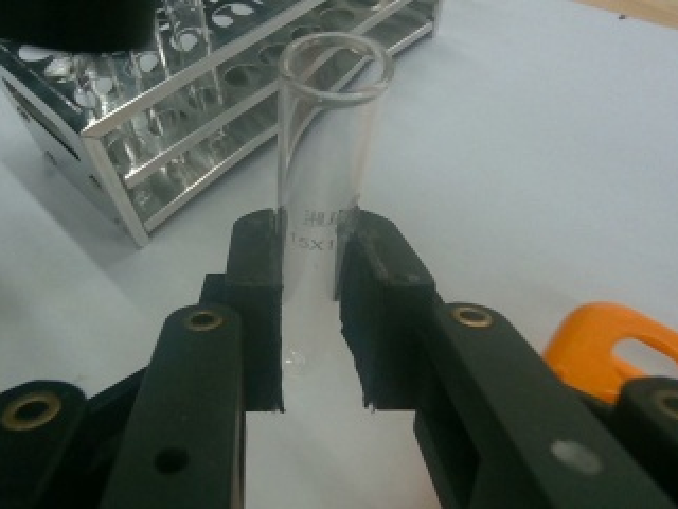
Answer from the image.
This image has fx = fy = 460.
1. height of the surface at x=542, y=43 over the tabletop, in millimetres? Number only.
0
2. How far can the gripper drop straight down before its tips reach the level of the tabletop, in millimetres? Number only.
81
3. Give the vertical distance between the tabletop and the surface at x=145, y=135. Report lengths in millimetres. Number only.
50
